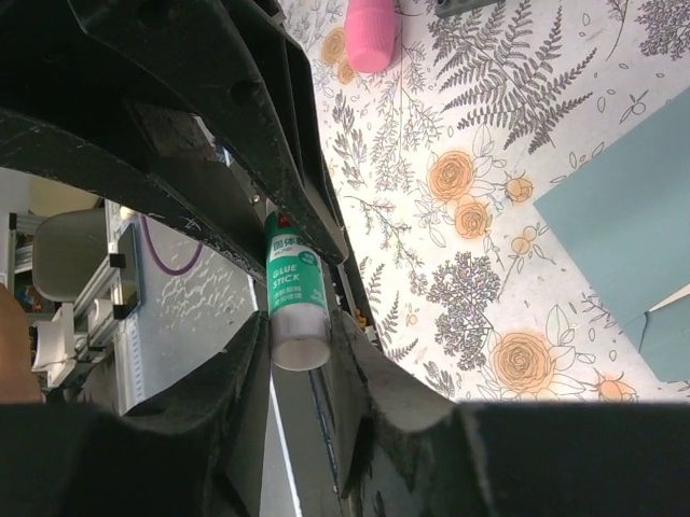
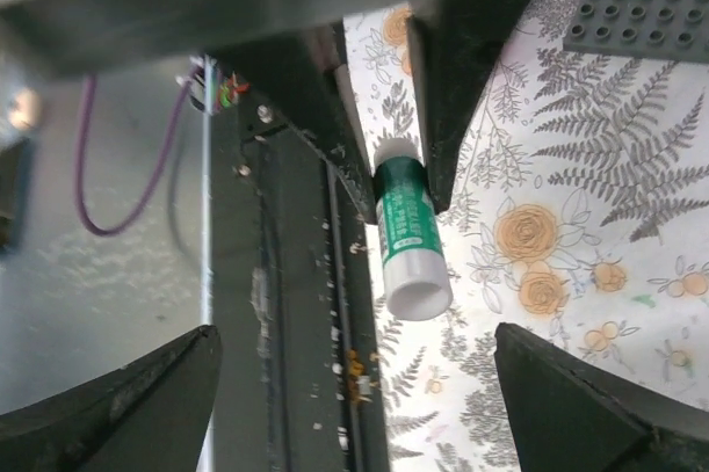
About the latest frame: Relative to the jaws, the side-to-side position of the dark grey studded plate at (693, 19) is two hundred three millimetres right.
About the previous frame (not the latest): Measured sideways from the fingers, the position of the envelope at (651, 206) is one hundred ninety-six millimetres right.
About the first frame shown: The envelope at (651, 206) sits two hundred fifty-nine millimetres from the camera.
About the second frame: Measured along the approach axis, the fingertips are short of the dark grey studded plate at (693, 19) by two hundred thirty-one millimetres.
